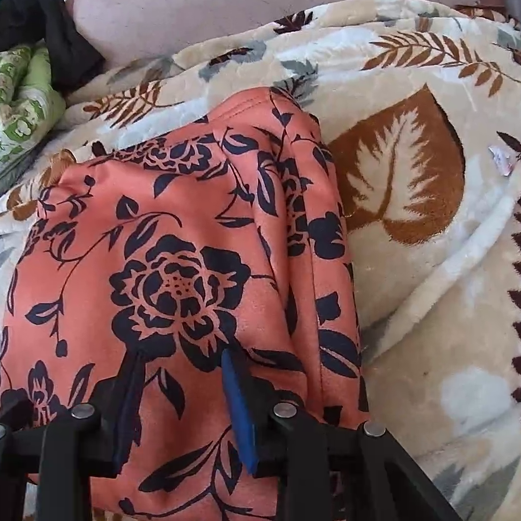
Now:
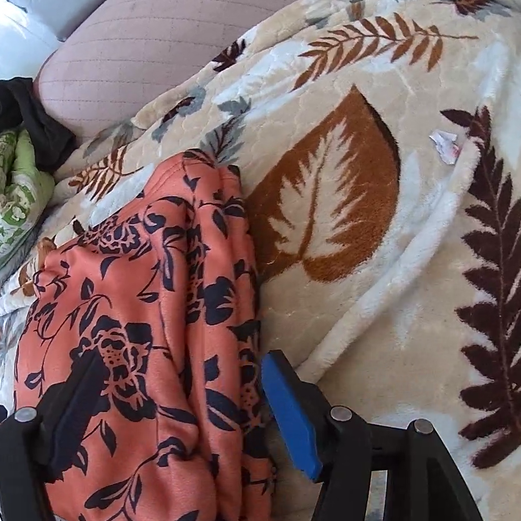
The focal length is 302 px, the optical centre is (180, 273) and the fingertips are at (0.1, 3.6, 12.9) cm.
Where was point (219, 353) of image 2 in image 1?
[338, 290]
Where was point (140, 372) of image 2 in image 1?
[222, 306]
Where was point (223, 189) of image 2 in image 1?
[311, 133]
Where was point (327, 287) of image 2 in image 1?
[407, 249]
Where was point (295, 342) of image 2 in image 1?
[378, 297]
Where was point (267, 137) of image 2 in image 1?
[340, 101]
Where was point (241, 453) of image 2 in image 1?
[357, 404]
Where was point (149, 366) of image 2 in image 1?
[245, 298]
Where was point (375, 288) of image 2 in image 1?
[454, 257]
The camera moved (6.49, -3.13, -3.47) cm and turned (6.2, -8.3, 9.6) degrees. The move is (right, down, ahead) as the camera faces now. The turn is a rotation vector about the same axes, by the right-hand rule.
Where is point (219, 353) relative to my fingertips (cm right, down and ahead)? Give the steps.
In image 1: (338, 290)
Lens distortion: large, but it mostly cancels out here
Without the rotation = (338, 290) rotated by (-6.2, 8.3, -9.6) degrees = (404, 293)
Parallax in x = 404 - 219 = 185 px
Pixels from centre = 404 - 180 = 224 px
Depth = (focal length * move right - pixels from centre * move ahead) / parallax = (302 * 6.49 - 224 * (-3.47)) / 185 = (1959.98 - (-777.28)) / 185 = 2737.26 / 185 = 14.8 cm
Right of the camera = (x - centre x) * depth / focal length = (219 - 180) * 14.8 / 302 = 1.9 cm
Down from the camera = (y - centre y) * depth / focal length = (353 - 273) * 14.8 / 302 = 3.9 cm
Offset = (right, down, depth) - fingertips = (1.9, 3.9, 14.8) - (0.1, 3.6, 12.9) = (1.8, 0.3, 1.9) cm
Is that point where the fingertips would close? no
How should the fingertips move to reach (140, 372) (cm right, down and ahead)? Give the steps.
In image 1: (222, 306)
Lens distortion: small
Without the rotation = (222, 306) rotated by (-6.2, 8.3, -9.6) degrees = (277, 329)
Parallax in x = 277 - 140 = 137 px
Pixels from centre = 277 - 180 = 97 px
Depth = (focal length * move right - pixels from centre * move ahead) / parallax = (302 * 6.49 - 97 * (-3.47)) / 137 = (1959.98 - (-336.59)) / 137 = 2296.57 / 137 = 16.8 cm
Right of the camera ~ -2.3 cm
Down from the camera ~ 5.7 cm
Offset = (right, down, depth) - fingertips = (-2.3, 5.7, 16.8) - (0.1, 3.6, 12.9) = (-2.4, 2.1, 3.9) cm
Is that point where the fingertips would close? no
